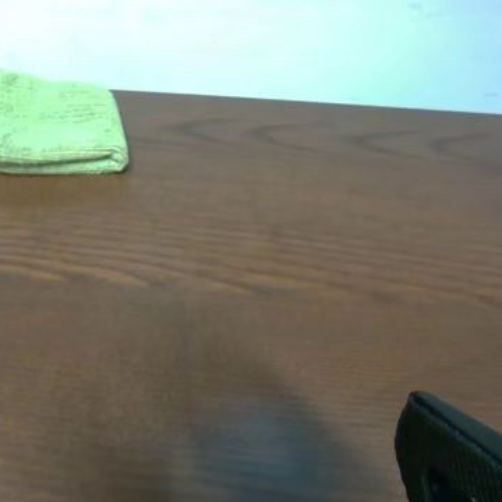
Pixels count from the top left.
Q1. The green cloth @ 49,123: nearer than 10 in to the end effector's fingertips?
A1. No

